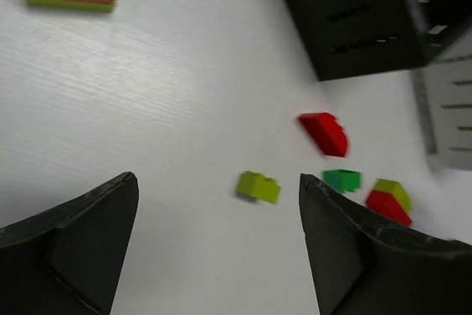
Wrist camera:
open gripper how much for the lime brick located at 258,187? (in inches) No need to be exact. 1 inch.
